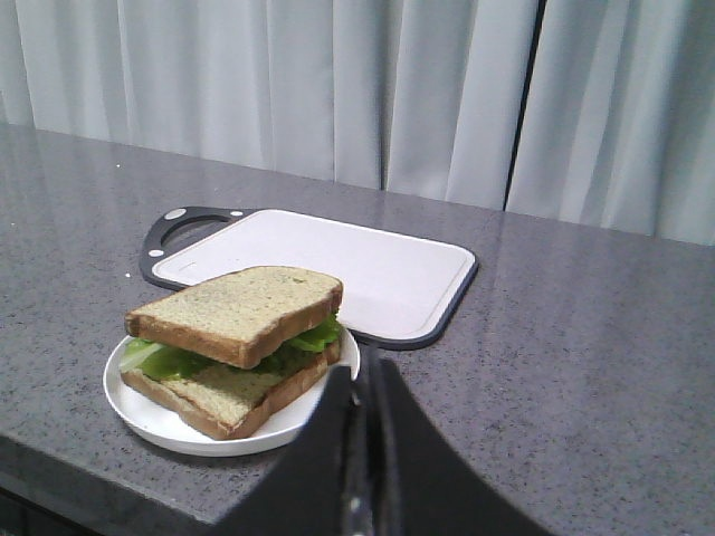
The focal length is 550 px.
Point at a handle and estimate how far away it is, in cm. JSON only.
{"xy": [158, 248], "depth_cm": 61.7}
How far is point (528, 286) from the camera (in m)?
0.595
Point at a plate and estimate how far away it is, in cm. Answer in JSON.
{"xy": [152, 421], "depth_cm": 37.1}
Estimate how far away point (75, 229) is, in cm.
67.4
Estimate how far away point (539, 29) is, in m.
0.728
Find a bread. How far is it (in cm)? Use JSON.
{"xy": [231, 318], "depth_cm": 37.3}
